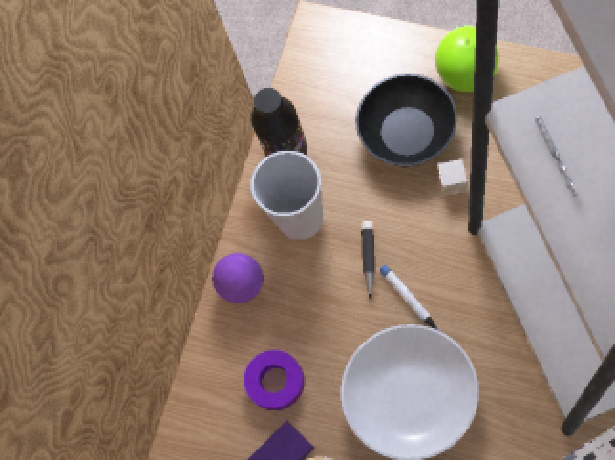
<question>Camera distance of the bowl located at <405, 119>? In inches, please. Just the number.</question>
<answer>47.6</answer>
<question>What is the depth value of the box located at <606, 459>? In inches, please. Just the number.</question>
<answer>34.4</answer>
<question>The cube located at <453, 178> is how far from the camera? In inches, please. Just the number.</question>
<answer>45.1</answer>
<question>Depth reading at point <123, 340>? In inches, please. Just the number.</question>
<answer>52.4</answer>
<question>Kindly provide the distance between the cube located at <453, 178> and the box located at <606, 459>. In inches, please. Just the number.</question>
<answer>15.5</answer>
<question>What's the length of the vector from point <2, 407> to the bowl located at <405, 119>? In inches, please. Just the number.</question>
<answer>22.1</answer>
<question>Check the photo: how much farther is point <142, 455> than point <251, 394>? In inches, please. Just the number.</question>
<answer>15.6</answer>
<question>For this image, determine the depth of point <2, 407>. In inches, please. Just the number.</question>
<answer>41.6</answer>
